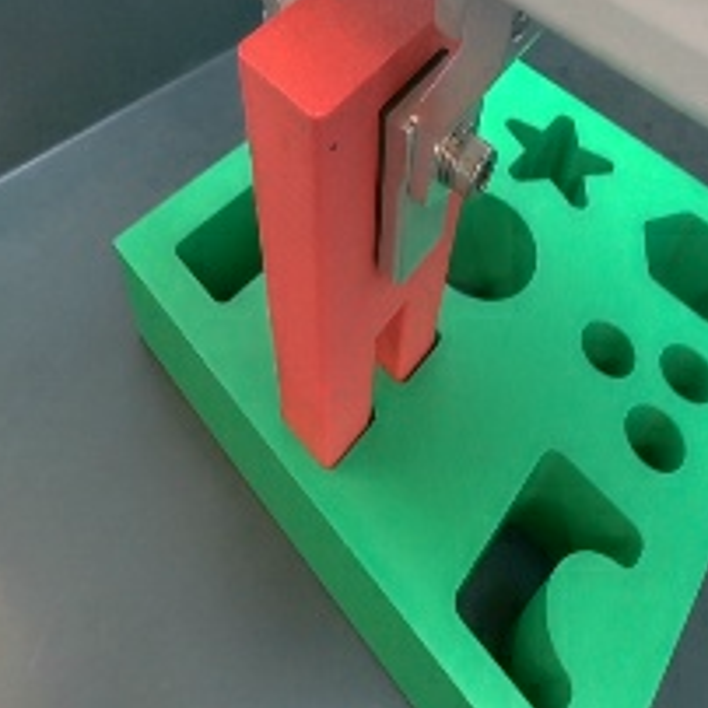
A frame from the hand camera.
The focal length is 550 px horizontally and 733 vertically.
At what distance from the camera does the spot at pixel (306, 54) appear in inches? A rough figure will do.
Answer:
4
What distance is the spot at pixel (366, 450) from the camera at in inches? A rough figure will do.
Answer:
8
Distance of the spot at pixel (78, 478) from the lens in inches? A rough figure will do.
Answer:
9
